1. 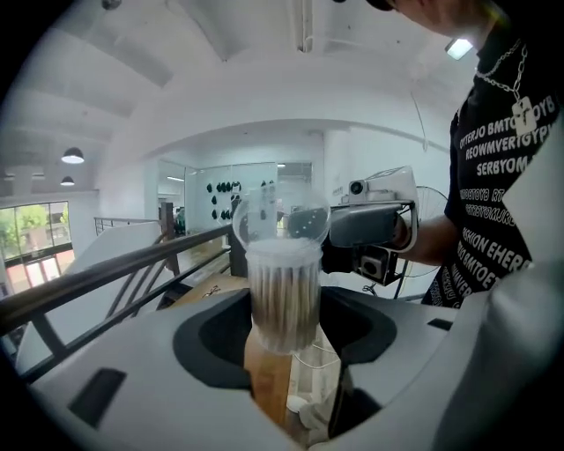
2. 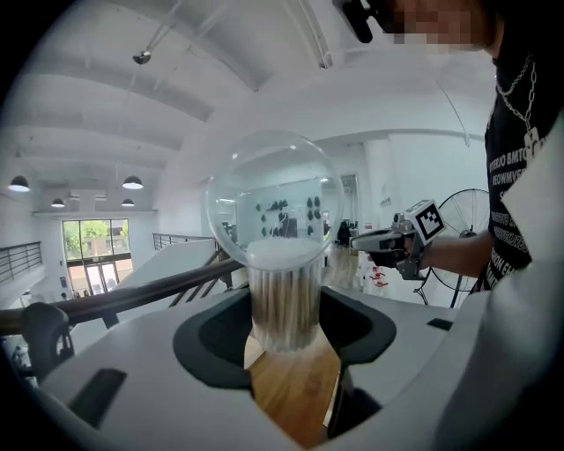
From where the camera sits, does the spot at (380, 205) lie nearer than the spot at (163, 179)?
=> Yep.
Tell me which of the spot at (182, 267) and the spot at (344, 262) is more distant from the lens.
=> spot at (344, 262)
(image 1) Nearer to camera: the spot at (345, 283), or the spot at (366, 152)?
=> spot at (366, 152)
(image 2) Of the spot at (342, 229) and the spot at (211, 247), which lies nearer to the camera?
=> spot at (211, 247)
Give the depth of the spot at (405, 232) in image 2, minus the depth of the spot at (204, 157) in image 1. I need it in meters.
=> -3.2
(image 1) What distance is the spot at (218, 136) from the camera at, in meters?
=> 1.5
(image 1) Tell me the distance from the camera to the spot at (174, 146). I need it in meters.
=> 1.5
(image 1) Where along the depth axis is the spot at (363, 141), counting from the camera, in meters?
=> 1.2
